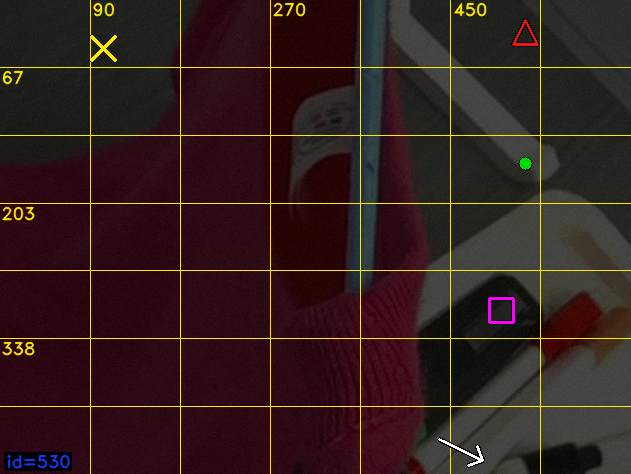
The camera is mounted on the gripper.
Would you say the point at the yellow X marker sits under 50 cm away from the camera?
no

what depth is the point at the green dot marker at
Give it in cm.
It's 69.0 cm away.

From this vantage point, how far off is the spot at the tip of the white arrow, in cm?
Somewhere near 29.6 cm.

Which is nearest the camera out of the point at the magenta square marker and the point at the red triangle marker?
The point at the magenta square marker, it seems.

